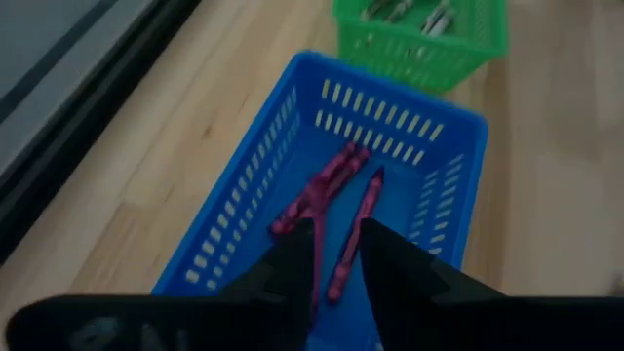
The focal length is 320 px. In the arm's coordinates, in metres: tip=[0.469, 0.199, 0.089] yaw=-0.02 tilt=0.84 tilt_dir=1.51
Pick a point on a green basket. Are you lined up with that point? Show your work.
Green basket: pixel (420, 39)
Going straight down, the gripper lands at: (326, 277)
Offset right in the image ≈ 0.055 m
Offset up in the image ≈ 0.133 m
Image right, in the arm's axes = (cos(yaw), sin(yaw)) = (cos(-0.02), sin(-0.02)) = (1.000, -0.020)
Image up, in the arm's axes = (-sin(yaw), cos(yaw)) = (0.020, 1.000)
Move = offset right × image right + offset up × image up = 0.055 × (1.000, -0.020) + 0.133 × (0.020, 1.000) = (0.058, 0.132) m
Goal = tip + move = (0.469, 0.199) + (0.058, 0.132) = (0.527, 0.331) m
Length of the move = √(0.058² + 0.132²) = 0.144 m
Lined up (within 0.02 m)? 0.144 ≥ 0.02, so no
